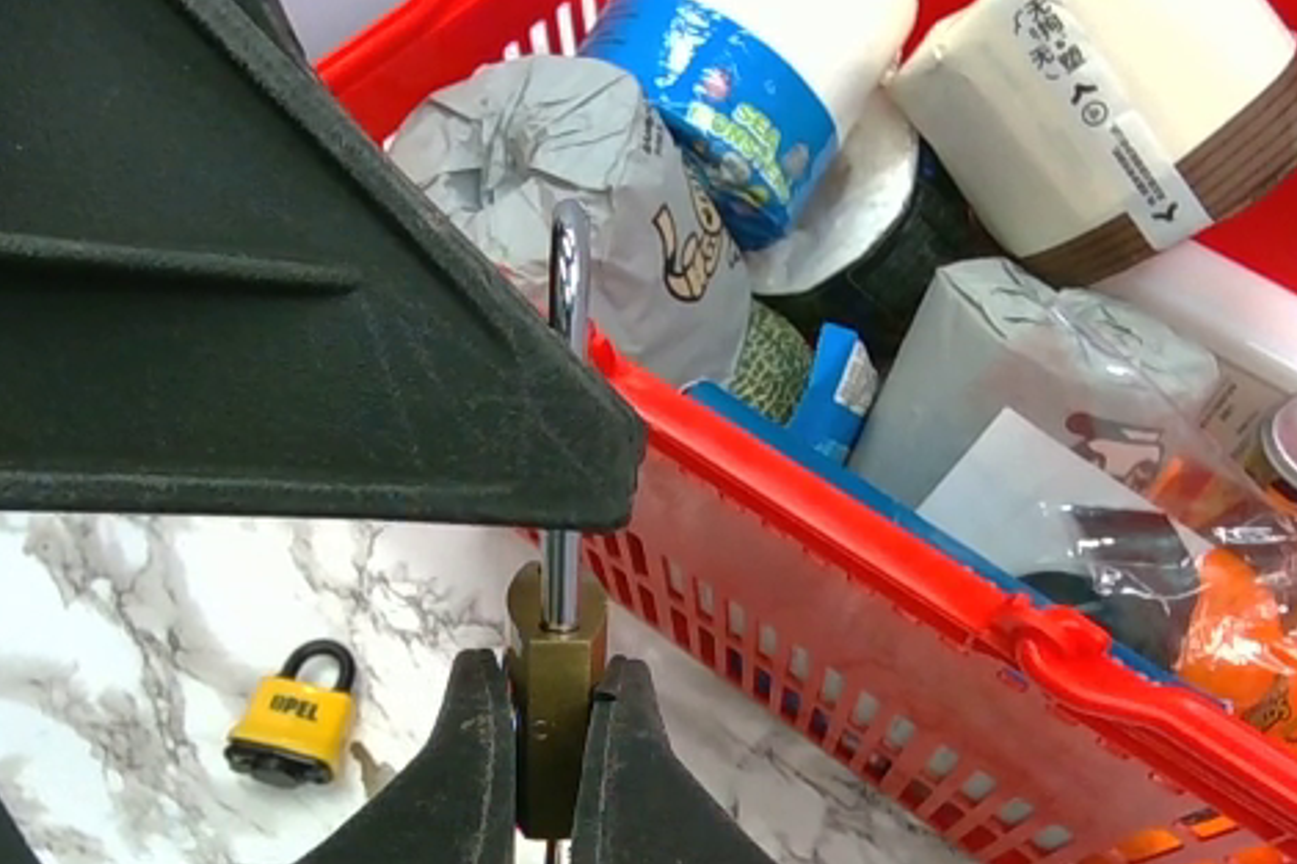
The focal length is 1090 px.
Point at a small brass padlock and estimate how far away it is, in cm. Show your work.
Pixel: (288, 743)
Endpoints: (278, 786), (305, 645)
Size in pixels = sqrt((305 - 278)**2 + (786 - 645)**2) = 144 px
True size ~ 6.8 cm
Distance = focal length * true size / size in pixels = 1090 * 6.8 / 144 = 51.5 cm
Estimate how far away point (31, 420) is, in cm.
11.0
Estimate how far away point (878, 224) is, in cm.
43.5
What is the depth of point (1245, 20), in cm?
35.7
